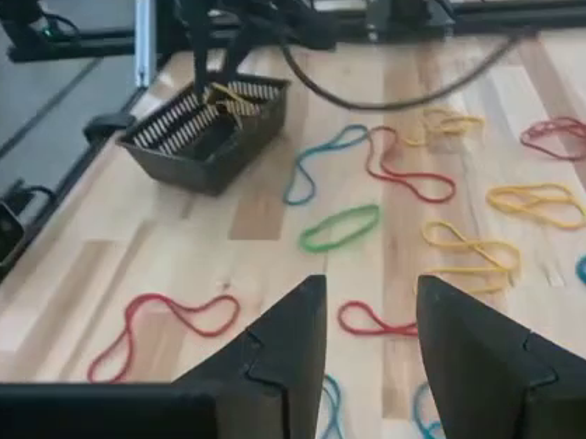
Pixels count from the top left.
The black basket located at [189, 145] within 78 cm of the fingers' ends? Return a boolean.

true

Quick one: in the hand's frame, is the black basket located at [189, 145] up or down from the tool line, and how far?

down 4.8 cm

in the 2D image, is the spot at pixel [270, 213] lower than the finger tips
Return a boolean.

false

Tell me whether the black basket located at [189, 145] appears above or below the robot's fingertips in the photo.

above

